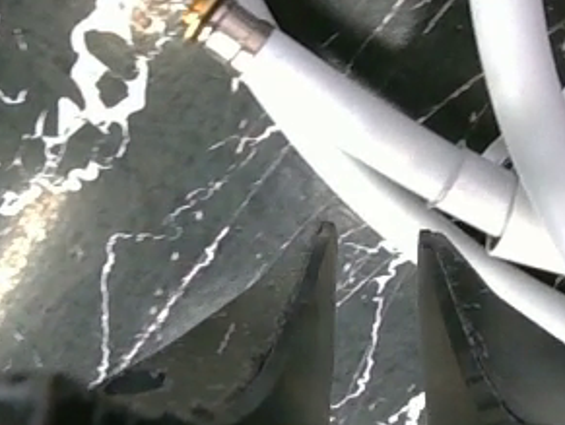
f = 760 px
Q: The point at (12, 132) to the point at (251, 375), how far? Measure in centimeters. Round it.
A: approx. 16 centimetres
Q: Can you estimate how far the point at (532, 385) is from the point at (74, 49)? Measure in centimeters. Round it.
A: approx. 17 centimetres
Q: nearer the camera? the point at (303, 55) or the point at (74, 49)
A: the point at (303, 55)
